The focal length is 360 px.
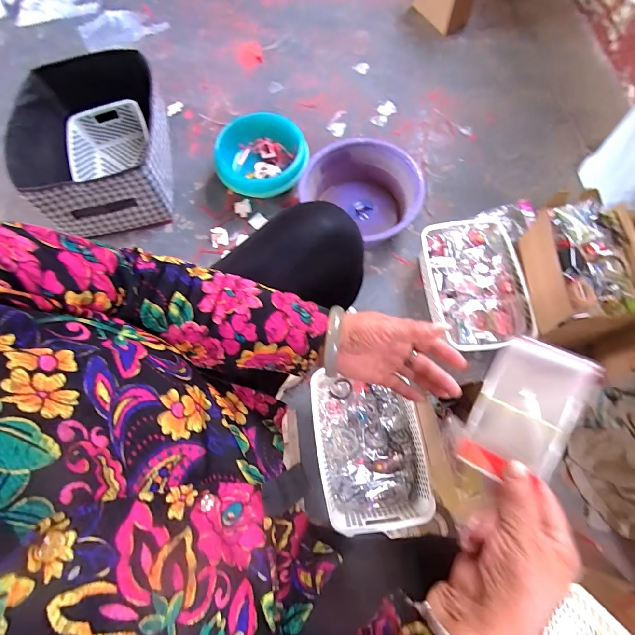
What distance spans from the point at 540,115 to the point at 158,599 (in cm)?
138.2

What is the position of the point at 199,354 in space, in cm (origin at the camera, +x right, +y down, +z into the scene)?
(-11.7, 3.6, 35.3)

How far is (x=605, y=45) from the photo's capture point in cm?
106.5

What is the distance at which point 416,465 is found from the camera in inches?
27.98

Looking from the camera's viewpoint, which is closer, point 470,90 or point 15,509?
point 15,509

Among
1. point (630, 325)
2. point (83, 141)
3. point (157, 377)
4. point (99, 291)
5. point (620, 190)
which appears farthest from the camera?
point (83, 141)

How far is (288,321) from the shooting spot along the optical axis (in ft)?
1.149

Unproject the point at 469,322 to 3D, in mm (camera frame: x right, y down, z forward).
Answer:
(317, 11, 746)

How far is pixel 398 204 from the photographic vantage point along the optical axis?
0.923 meters

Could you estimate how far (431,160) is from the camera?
100.3 cm

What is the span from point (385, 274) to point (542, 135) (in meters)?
0.641

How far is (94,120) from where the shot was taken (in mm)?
1050

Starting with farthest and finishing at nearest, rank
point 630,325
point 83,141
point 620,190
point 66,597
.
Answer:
point 83,141 > point 620,190 > point 630,325 > point 66,597

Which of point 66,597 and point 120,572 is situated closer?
point 66,597

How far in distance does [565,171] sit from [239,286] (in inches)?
40.04

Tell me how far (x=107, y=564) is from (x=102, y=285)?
19.7 centimetres

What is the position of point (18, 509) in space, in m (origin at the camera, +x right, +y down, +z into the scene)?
(-0.130, 0.083, 0.155)

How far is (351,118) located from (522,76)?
1.876ft

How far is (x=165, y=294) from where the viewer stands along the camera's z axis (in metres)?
0.335

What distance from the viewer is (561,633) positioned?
1.717 feet

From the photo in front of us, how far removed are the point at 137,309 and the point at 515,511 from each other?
1.148ft

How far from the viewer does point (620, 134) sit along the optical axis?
831 mm

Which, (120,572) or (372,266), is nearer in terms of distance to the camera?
(120,572)
